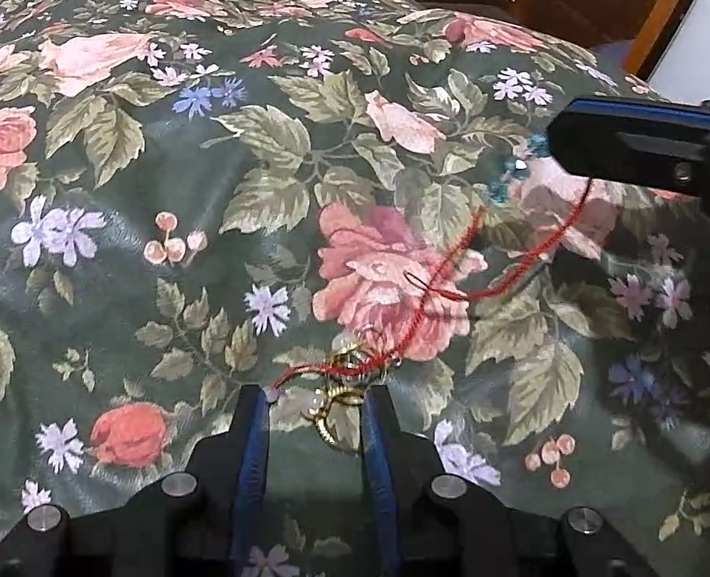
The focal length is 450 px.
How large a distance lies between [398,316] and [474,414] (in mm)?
39

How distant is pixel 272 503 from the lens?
0.107 meters

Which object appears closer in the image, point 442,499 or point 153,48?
point 442,499

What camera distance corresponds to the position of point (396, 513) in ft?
0.249

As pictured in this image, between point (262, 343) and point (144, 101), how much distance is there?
3.84 inches

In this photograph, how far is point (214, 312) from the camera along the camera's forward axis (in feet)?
0.408

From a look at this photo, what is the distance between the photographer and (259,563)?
3.78 inches

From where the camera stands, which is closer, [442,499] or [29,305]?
[442,499]

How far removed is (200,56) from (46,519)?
176 millimetres

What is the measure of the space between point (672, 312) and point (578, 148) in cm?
6.5

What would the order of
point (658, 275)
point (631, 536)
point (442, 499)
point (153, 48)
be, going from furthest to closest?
point (153, 48), point (658, 275), point (631, 536), point (442, 499)

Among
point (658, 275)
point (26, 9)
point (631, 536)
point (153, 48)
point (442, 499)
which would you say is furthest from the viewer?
point (26, 9)

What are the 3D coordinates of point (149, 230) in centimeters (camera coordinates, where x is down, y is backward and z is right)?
(-1.7, -12.0, -5.9)

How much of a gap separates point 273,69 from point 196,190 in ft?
0.201

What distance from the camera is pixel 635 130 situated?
0.089 meters

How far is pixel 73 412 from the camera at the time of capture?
0.105m

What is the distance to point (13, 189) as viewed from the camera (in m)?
0.108

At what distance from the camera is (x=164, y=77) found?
151mm

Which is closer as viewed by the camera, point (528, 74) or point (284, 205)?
point (284, 205)

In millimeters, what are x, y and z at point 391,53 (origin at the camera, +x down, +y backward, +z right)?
(-109, -190, 19)

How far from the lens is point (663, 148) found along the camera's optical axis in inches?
3.26

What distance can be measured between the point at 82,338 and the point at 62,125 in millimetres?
77

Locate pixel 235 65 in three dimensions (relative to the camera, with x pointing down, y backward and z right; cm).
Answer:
(-8.7, -15.6, -4.5)
